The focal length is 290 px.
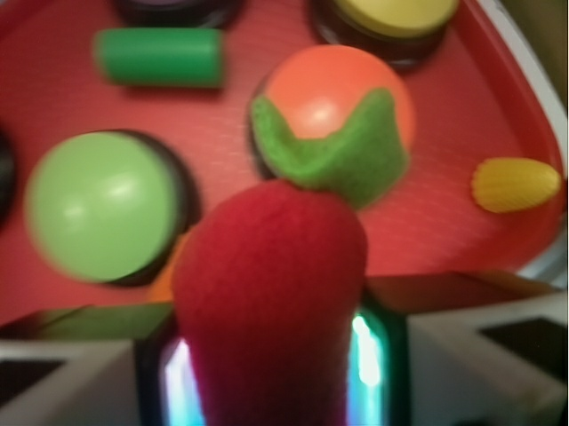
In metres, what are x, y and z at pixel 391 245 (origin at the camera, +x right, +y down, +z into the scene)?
(0.070, 0.016, 0.169)

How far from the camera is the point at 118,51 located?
142 mm

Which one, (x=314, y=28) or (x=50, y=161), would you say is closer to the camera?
(x=50, y=161)

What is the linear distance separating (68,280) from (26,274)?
0.093ft

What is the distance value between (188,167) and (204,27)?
3.15 inches

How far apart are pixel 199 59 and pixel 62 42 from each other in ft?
0.335

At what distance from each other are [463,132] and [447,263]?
0.264ft

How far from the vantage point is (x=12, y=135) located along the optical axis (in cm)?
16.6

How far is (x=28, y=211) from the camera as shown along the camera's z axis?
165 mm

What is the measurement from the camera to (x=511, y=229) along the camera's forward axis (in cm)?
16.7

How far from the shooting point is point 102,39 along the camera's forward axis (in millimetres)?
141

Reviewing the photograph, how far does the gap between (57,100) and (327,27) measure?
16.5 cm

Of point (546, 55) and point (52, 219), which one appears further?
point (546, 55)

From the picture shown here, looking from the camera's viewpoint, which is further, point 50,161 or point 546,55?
point 546,55

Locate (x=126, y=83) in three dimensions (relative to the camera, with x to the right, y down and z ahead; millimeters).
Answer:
(-79, -73, 156)

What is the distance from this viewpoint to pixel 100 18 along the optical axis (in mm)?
170

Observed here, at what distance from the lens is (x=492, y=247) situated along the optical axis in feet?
0.536

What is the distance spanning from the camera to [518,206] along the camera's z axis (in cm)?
14.9

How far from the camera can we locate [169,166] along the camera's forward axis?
0.142 meters

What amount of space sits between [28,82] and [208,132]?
0.121 meters

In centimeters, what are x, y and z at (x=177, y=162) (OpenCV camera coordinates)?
(-4.9, -2.9, 15.4)
